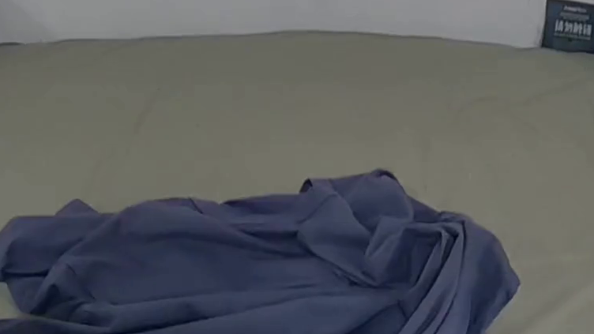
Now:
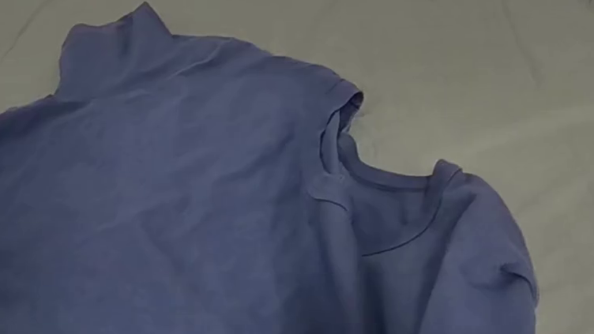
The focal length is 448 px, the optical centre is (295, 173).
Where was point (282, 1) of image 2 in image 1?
[400, 128]
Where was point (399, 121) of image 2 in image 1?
[540, 268]
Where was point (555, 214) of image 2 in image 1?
out of view
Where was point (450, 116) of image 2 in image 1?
[580, 260]
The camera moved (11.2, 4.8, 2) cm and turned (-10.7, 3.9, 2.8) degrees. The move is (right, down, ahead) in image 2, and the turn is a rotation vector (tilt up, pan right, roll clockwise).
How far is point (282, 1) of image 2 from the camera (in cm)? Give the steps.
Match in image 1: (400, 128)
Lens distortion: too large to triangulate
Depth ≈ 55.0 cm
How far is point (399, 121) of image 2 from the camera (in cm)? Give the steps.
Match in image 1: (540, 268)
Lens distortion: too large to triangulate
Depth ≈ 36.1 cm
